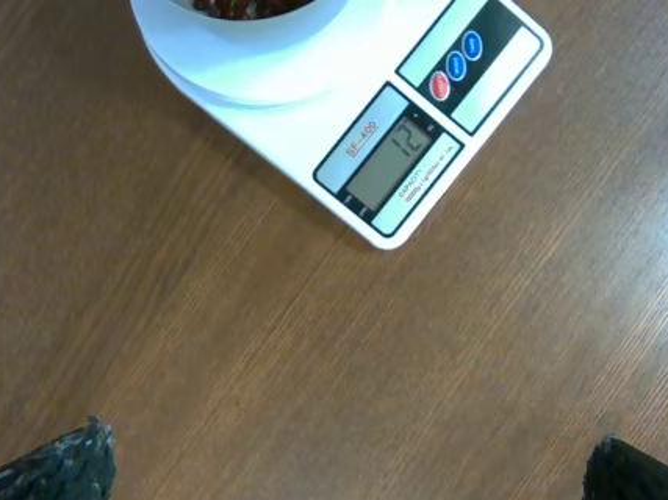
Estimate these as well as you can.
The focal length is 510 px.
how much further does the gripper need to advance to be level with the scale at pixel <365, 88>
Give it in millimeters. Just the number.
225
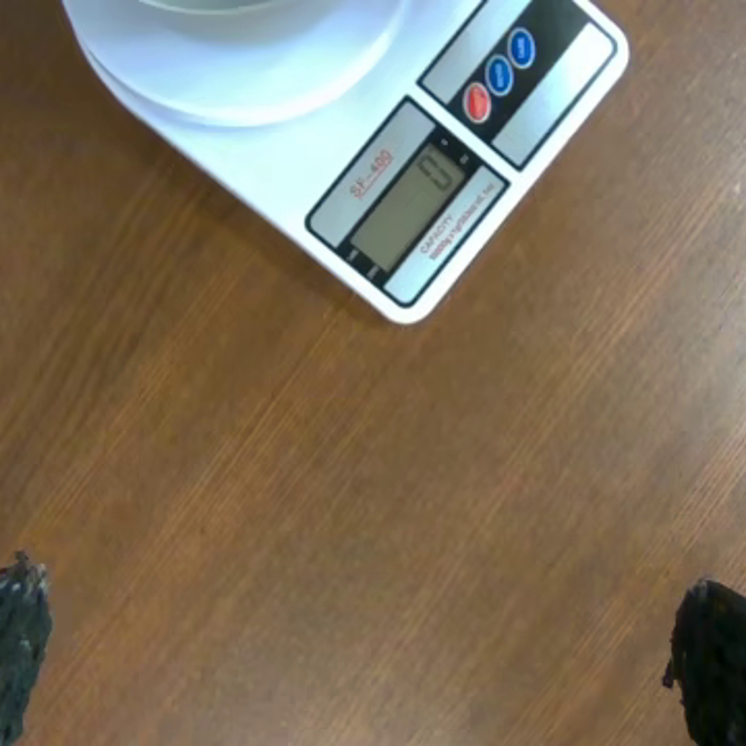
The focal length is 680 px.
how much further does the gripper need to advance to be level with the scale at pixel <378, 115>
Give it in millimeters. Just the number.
219
